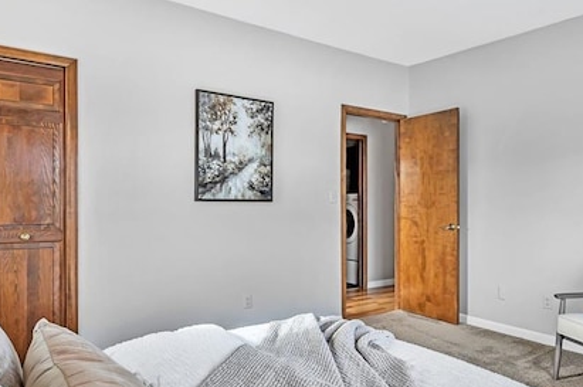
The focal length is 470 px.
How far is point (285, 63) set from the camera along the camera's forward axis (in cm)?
430

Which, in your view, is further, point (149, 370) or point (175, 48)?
point (175, 48)

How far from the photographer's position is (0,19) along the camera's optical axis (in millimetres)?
3176

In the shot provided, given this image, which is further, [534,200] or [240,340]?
[534,200]

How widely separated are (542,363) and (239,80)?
327 centimetres

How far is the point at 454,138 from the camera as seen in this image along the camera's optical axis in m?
4.43

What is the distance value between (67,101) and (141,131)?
1.61 ft

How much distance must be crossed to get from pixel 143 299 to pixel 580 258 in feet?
11.1

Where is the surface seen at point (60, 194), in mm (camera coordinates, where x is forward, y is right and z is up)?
(3313, -1516, -15)

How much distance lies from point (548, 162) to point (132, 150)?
10.9 feet

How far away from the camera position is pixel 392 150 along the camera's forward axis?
6728 mm

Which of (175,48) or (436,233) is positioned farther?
(436,233)

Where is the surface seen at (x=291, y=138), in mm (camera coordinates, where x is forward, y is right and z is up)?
(4317, 15, 501)

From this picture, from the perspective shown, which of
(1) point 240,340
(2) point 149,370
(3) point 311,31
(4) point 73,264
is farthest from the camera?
(3) point 311,31

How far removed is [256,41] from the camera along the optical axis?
4148 mm

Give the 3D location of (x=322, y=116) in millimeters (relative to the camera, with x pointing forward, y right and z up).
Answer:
(4518, 313, 733)

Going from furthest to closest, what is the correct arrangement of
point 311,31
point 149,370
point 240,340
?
point 311,31 → point 240,340 → point 149,370

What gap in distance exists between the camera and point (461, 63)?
4524 mm

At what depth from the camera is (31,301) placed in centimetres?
323

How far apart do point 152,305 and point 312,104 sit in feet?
7.40

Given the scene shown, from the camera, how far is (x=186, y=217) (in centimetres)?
377

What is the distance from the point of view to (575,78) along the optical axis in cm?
358

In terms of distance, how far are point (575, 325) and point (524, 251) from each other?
48.7 inches
